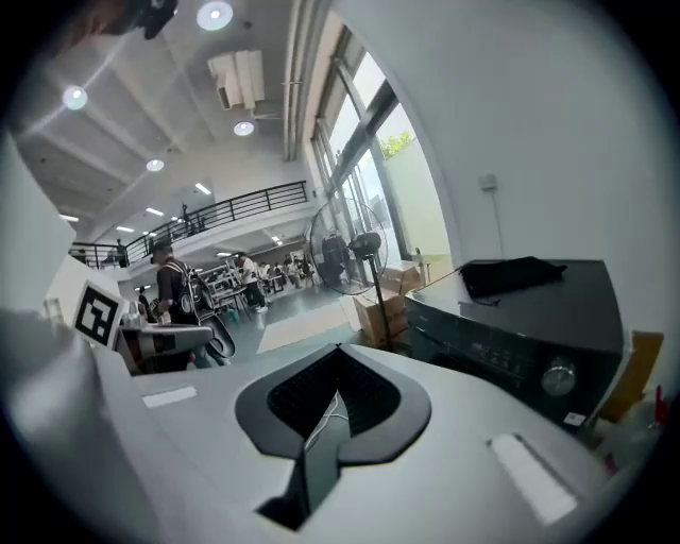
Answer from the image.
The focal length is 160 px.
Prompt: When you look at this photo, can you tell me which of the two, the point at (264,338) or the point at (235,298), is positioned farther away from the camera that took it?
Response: The point at (235,298)

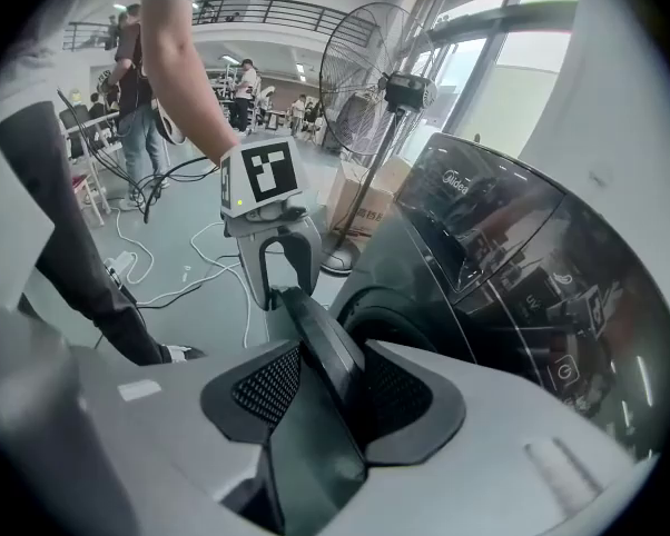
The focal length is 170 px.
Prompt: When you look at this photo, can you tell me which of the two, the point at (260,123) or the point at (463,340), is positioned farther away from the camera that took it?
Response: The point at (260,123)

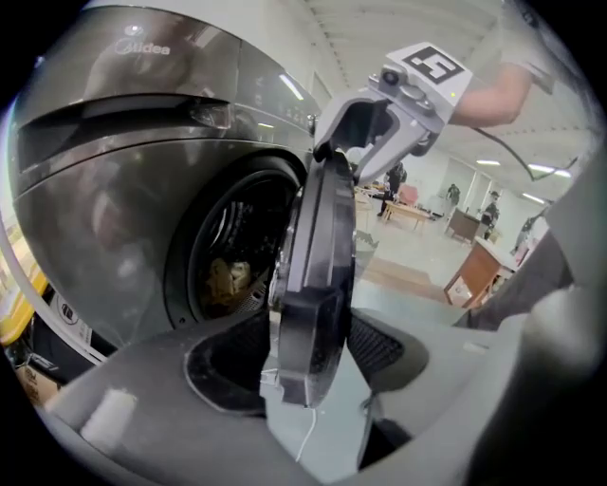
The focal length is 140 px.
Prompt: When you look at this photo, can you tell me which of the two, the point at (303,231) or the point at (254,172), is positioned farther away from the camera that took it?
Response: The point at (254,172)

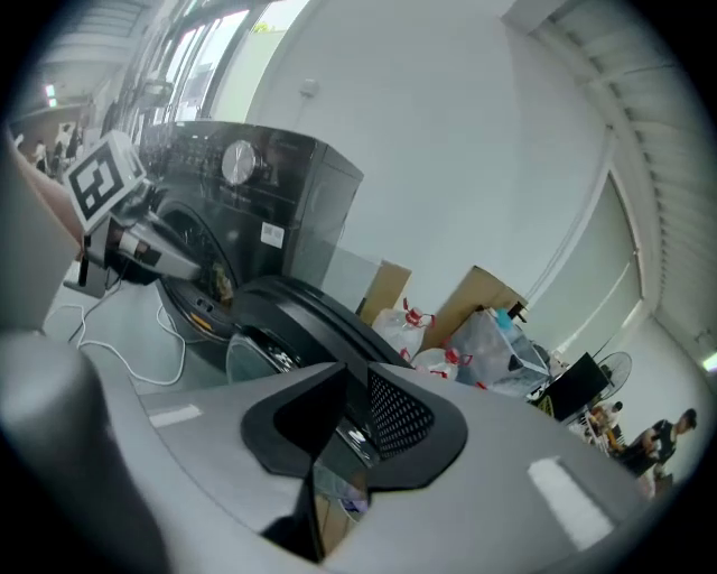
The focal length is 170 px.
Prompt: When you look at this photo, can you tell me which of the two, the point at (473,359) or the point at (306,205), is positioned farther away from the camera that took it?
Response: The point at (473,359)

